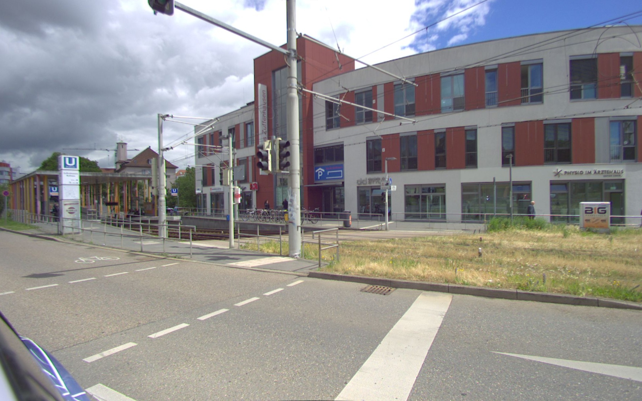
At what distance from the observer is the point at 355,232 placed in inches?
788

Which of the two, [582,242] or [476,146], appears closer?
[582,242]

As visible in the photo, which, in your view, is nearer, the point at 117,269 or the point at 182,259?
the point at 117,269

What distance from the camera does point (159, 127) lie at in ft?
53.4

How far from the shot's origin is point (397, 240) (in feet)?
45.2

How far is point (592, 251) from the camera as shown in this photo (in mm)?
10392

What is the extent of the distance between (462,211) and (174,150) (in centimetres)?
1907

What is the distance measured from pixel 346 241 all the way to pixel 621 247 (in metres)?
9.58

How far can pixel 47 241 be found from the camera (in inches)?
638

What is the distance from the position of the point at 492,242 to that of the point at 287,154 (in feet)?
30.3

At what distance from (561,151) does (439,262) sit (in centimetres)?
1882

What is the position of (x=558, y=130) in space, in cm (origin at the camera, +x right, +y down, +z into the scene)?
(1587, -437, 2187)

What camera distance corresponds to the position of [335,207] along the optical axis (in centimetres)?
3050

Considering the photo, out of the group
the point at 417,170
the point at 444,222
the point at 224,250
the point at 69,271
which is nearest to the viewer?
the point at 69,271

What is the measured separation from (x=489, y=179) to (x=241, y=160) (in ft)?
86.8

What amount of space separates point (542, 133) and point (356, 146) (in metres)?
12.9

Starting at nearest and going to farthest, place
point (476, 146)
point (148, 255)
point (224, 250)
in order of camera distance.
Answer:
point (148, 255), point (224, 250), point (476, 146)

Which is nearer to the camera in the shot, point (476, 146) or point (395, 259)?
point (395, 259)

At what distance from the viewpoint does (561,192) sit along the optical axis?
21897mm

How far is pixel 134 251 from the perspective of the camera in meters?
12.4

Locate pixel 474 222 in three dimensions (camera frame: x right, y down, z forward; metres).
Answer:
(11.17, 1.61, 23.53)

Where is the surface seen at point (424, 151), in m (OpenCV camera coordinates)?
(8.05, -3.43, 24.79)

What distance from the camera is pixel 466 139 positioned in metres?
23.7
